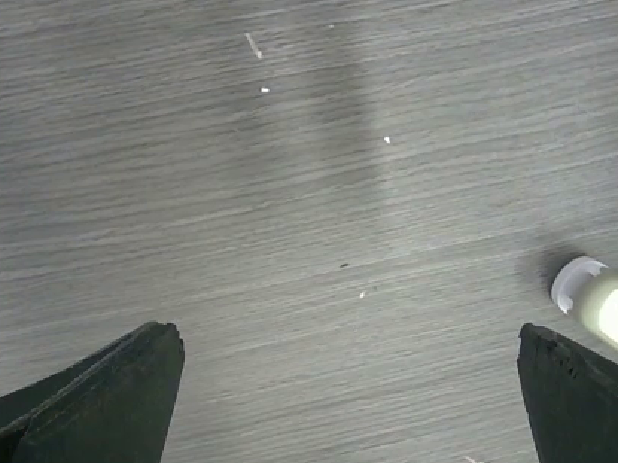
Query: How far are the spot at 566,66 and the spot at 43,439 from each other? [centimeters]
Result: 24.4 cm
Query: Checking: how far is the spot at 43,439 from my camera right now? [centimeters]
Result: 8.5 cm
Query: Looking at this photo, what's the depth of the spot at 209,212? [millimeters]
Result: 260 mm
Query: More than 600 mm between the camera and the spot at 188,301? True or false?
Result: false
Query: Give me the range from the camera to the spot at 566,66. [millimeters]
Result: 249 mm
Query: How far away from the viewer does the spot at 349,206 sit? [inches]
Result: 10.3 in
